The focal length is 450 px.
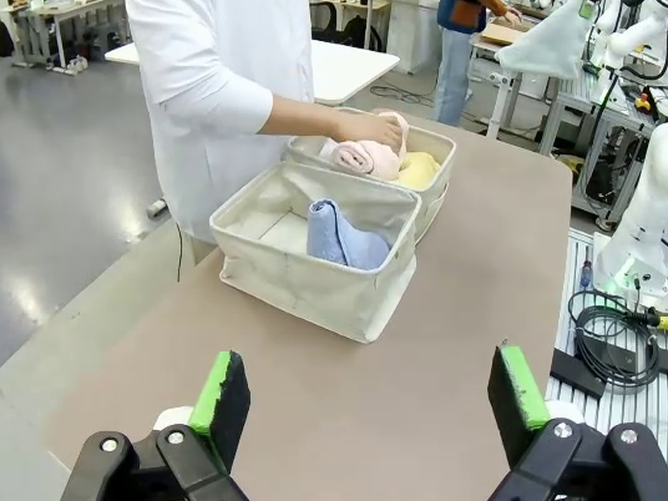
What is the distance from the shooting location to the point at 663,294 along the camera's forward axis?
0.908 m

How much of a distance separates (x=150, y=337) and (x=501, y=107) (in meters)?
2.329

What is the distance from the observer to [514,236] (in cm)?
85.9

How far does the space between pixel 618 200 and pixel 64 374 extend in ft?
9.685

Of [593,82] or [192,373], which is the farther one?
[593,82]

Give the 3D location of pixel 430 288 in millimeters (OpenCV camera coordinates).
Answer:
(161, 64, 744)

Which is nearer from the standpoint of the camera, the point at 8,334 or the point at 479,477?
the point at 479,477

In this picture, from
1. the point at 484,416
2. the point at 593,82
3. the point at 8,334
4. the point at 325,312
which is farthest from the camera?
the point at 593,82

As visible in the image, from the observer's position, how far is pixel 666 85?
1970 millimetres

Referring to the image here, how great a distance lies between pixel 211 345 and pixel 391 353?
0.864 ft

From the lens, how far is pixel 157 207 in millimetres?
2290

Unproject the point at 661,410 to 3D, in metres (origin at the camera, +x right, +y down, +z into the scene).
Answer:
(0.656, 0.332, 0.703)

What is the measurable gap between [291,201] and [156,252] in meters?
1.444

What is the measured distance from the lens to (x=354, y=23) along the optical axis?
3946 millimetres

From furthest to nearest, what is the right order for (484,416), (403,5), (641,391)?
1. (403,5)
2. (641,391)
3. (484,416)

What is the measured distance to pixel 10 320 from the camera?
165.4cm

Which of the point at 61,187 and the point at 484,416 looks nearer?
the point at 484,416

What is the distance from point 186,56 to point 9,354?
1.663 metres

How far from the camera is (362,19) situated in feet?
12.851

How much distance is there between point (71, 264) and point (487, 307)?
1.958 meters

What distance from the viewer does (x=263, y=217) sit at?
81.6 centimetres

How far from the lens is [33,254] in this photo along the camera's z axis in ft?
6.472

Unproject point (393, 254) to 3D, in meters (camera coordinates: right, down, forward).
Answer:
(0.079, 0.006, 0.604)
